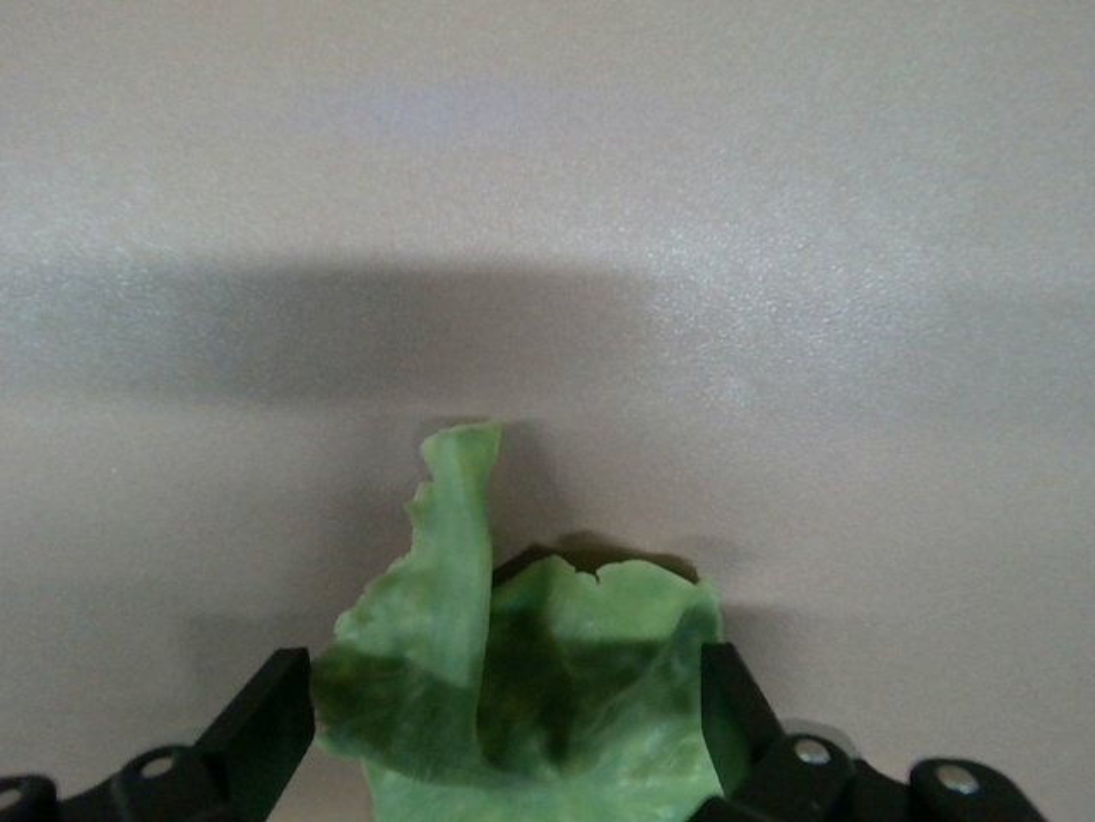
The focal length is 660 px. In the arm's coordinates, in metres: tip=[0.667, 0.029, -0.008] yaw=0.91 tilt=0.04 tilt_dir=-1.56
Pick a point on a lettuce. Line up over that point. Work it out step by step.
Lettuce: at (531, 685)
Going straight down, the gripper lands at: (507, 654)
Offset right in the image ~ 0.007 m
Offset up in the image ~ 0.004 m
Image right, in the arm's axes = (cos(yaw), sin(yaw)) = (cos(0.91), sin(0.91)) = (0.614, 0.790)
Image up, in the arm's axes = (-sin(yaw), cos(yaw)) = (-0.790, 0.614)
Move = offset right * image right + offset up * image up = 0.007 * (0.614, 0.790) + 0.004 * (-0.790, 0.614) = (0.001, 0.008) m
New position = tip + move = (0.667, 0.029) + (0.001, 0.008) = (0.668, 0.037) m
Length of the move = sqrt(0.001**2 + 0.008**2) = 0.008 m
Lined up before the move (within 0.02 m)? 0.008 < 0.02, so yes
